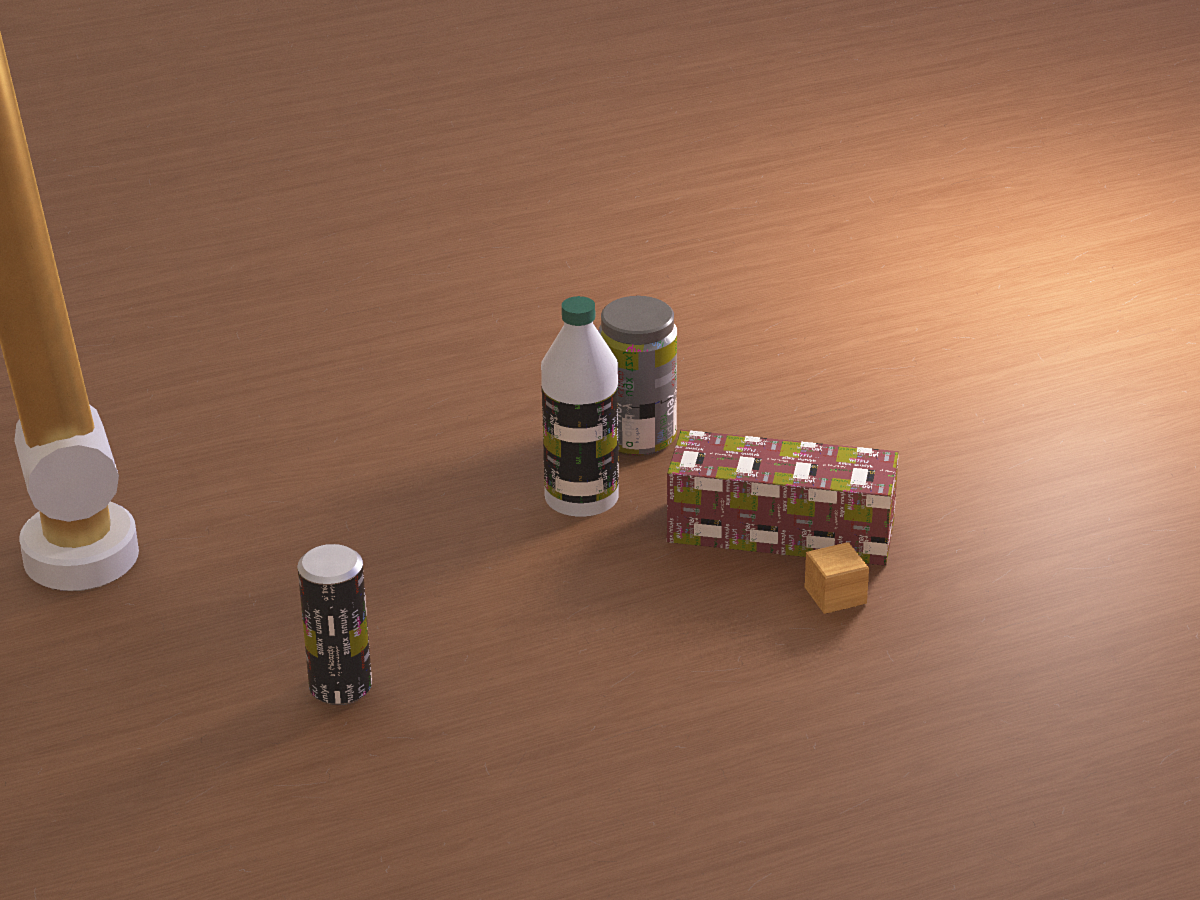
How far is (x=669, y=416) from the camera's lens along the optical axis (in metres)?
2.408

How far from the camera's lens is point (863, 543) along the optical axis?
89.05 inches

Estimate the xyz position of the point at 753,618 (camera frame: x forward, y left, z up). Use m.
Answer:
(2.210, -0.134, -0.147)

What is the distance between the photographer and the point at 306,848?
1.973 meters

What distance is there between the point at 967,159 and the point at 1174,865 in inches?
46.30

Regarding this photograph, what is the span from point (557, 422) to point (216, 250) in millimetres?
638

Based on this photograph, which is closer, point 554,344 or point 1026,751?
point 1026,751

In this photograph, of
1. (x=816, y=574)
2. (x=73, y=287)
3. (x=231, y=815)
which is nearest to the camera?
(x=231, y=815)

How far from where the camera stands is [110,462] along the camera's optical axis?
2197mm

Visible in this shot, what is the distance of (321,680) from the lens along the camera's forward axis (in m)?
2.101

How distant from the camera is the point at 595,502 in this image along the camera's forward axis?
233.4 cm

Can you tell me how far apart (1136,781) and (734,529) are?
444 mm

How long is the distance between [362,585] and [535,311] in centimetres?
64.7

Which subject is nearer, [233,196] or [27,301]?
[27,301]

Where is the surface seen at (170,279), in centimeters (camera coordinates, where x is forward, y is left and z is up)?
(271.2, 46.1, 18.3)

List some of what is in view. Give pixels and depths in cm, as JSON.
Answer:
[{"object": "bottle", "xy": [580, 416], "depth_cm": 227.8}, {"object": "box", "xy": [780, 495], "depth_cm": 225.1}]

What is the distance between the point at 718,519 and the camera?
2.278 m

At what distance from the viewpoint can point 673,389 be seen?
2.398 meters
